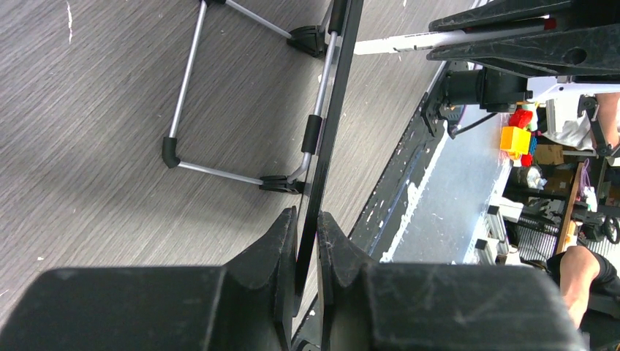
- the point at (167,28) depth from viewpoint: 251 millimetres
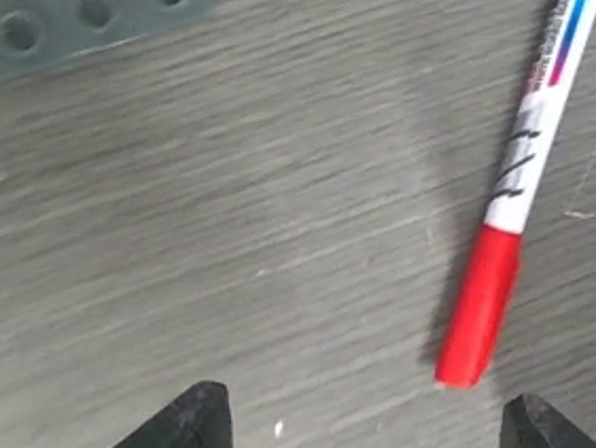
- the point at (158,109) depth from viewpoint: 216 millimetres
